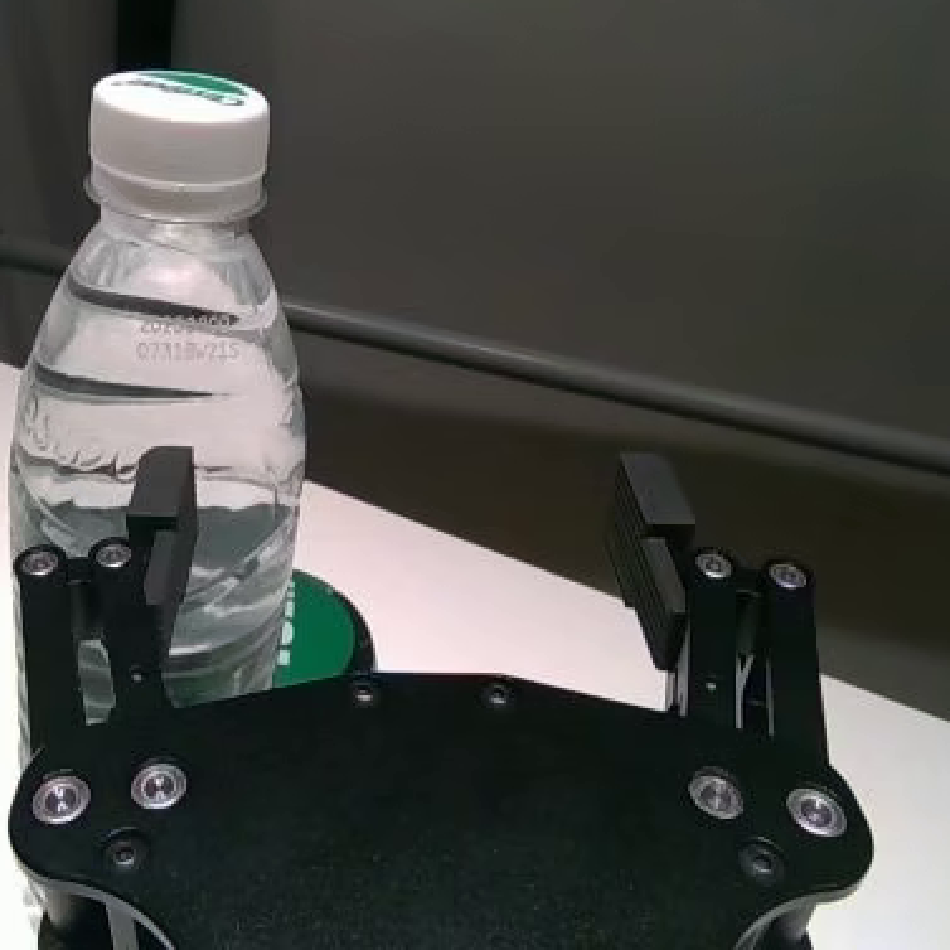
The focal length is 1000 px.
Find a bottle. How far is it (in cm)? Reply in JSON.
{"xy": [162, 424], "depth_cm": 17.5}
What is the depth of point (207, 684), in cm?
20.3
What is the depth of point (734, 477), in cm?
86.8
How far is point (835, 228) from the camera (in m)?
0.749
